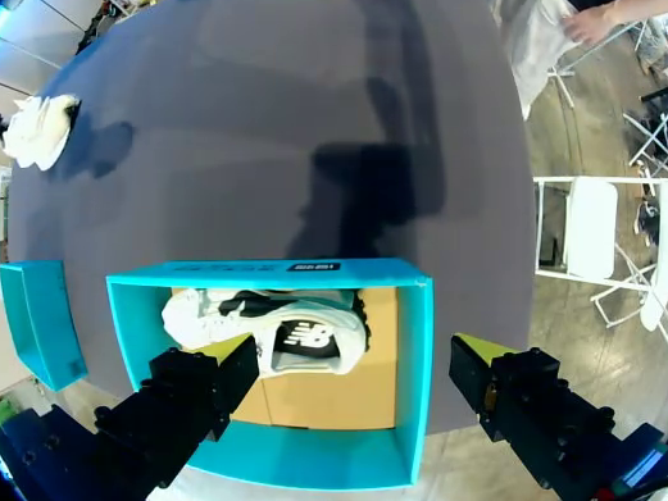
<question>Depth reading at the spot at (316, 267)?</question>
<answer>303 mm.</answer>
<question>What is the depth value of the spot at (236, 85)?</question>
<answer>357 mm.</answer>
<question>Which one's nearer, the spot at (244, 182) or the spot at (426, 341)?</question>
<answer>The spot at (426, 341).</answer>
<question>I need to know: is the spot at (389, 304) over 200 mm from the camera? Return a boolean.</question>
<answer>True</answer>
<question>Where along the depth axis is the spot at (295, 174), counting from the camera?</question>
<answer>364 mm.</answer>
